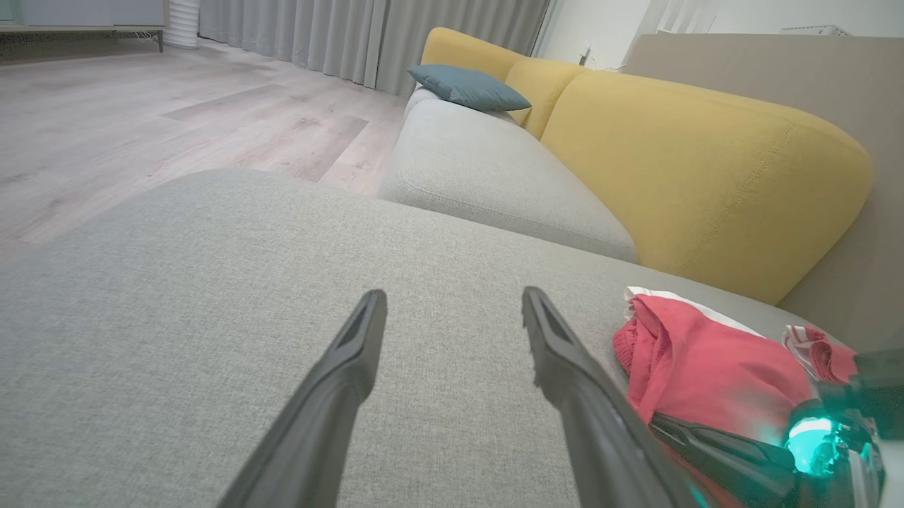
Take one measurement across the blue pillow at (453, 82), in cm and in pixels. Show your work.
True size ≈ 65.8 cm
Edge pixels: (409, 69), (530, 107)
Apparent size = √((530 - 409)² + (107 - 69)²) = 127 px
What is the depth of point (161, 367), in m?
0.188
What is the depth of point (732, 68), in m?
1.035
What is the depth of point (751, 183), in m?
0.599
